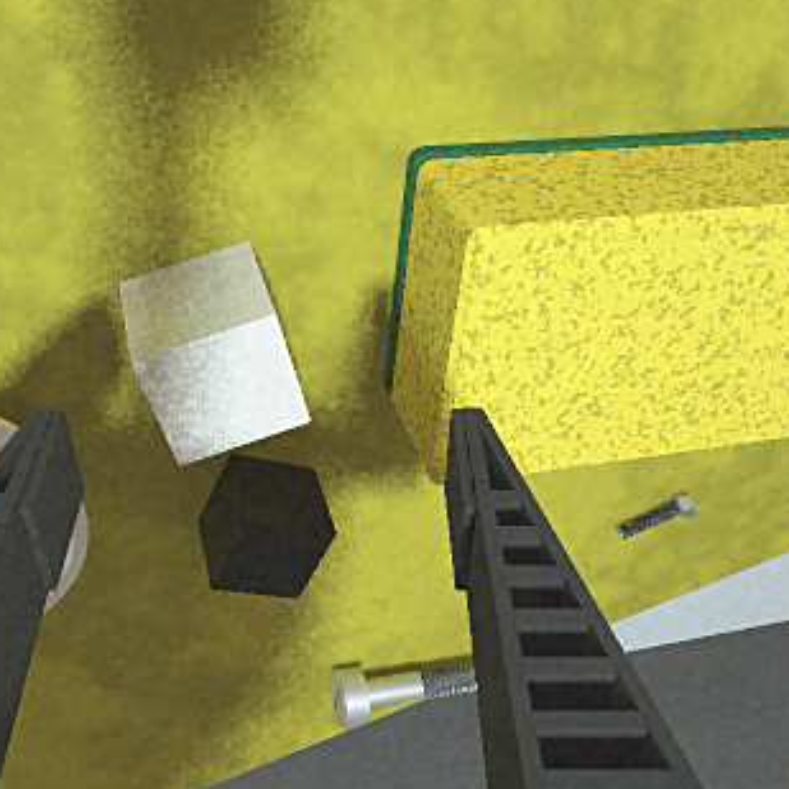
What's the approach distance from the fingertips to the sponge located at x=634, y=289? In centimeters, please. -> 6.2 cm
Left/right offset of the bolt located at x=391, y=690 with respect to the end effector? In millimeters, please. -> right 30 mm
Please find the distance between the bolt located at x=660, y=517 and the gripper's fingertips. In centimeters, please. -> 20.6 cm
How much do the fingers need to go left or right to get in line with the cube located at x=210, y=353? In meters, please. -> left 0.015 m
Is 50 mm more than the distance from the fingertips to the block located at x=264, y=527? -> no
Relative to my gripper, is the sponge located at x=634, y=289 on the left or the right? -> right
